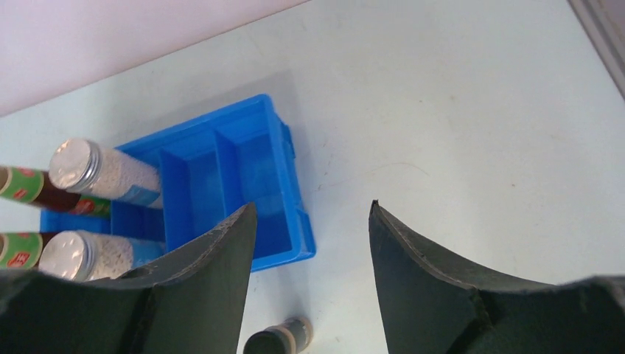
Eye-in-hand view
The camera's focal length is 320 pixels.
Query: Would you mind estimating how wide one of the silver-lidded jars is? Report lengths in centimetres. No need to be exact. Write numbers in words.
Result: six centimetres
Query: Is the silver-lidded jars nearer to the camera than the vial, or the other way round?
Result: the vial
